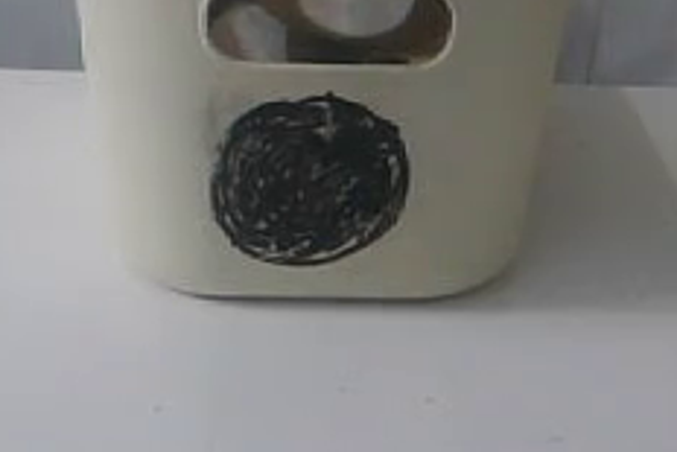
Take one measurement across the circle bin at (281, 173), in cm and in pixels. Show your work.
True span ≈ 15.7 cm
Opposite edges: (81, 39), (560, 49)
Apparent span = sqrt((560 - 81)^2 + (49 - 39)^2) = 479 px
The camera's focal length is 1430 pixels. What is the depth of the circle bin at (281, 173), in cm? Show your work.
Distance from the camera = focal length * true span / apparent span = 1430 * 15.7 / 479 = 46.9 cm
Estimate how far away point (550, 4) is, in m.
0.459
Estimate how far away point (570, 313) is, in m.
0.520
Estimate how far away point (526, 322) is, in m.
0.513
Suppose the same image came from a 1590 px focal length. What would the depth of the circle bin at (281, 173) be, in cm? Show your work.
Distance from the camera = focal length * true span / apparent span = 1590 * 15.7 / 479 = 52.1 cm
